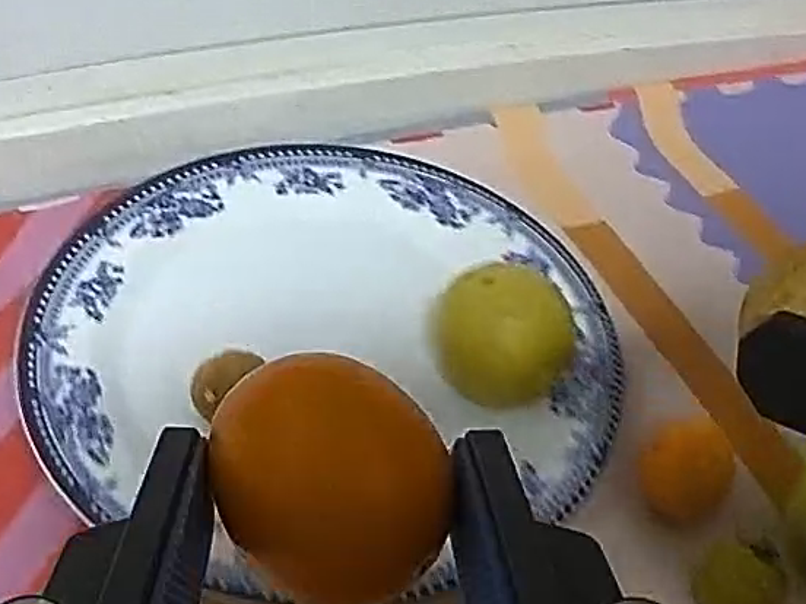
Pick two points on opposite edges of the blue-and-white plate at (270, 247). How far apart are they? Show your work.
True size ≈ 22.3 cm
Edge pixels: (21, 333), (613, 332)
Size in pixels = √((613 - 21)² + (333 - 332)²) = 592 px
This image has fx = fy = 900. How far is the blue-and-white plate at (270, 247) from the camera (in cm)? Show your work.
Distance from the camera = focal length × true size / size in pixels = 900 × 22.3 / 592 = 33.9 cm
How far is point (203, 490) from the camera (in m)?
0.11
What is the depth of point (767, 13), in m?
0.48
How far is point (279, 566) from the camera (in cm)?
10.9
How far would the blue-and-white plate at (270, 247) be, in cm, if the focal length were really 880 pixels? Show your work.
Distance from the camera = focal length × true size / size in pixels = 880 × 22.3 / 592 = 33.1 cm
